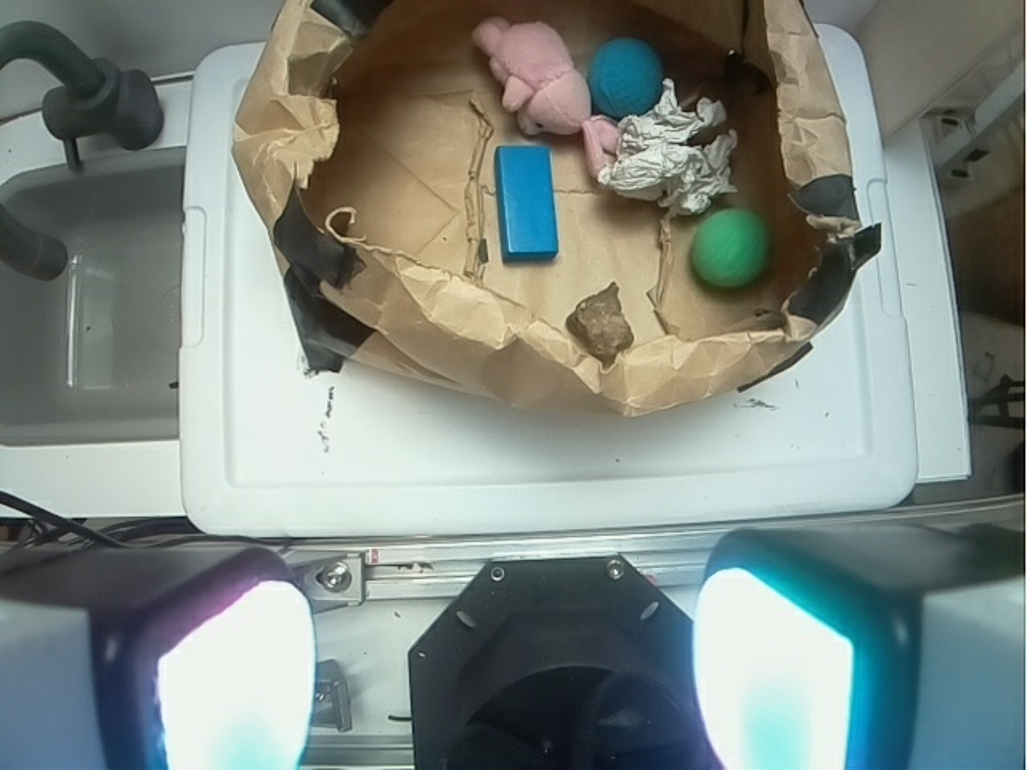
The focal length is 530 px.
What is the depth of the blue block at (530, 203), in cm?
29.3
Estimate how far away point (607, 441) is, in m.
0.297
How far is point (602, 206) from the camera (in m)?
0.300
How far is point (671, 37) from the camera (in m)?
0.293
